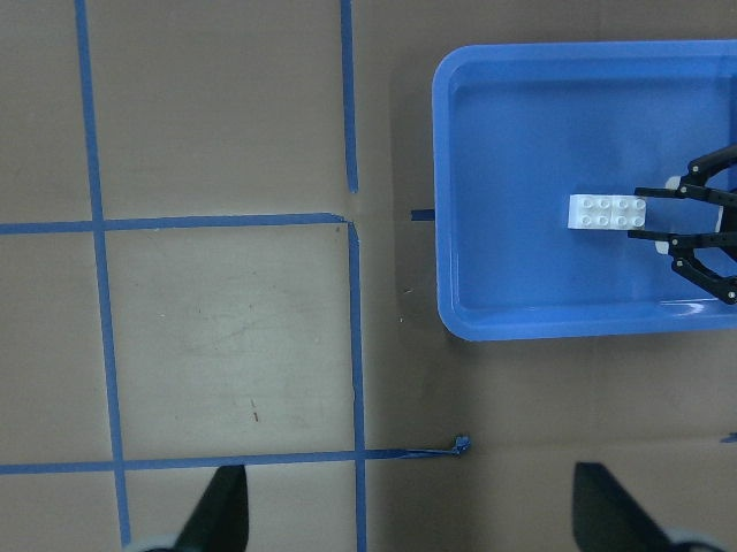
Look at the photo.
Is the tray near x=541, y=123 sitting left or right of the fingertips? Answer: right
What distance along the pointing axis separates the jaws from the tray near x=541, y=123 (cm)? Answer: 36.7
